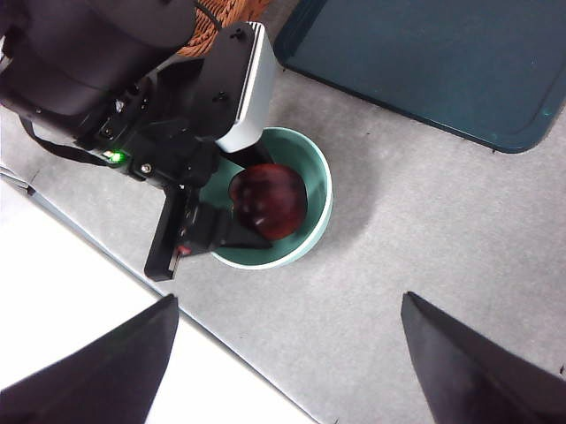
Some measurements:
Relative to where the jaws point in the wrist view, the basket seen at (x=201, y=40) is 3.4 in up.
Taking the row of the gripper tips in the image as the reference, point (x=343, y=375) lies below it.
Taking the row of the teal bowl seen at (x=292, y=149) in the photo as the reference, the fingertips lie below it.
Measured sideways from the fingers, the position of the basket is 3.3 in left.
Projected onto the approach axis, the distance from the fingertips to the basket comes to 12.0 in.
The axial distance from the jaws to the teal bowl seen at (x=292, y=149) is 8.9 in.
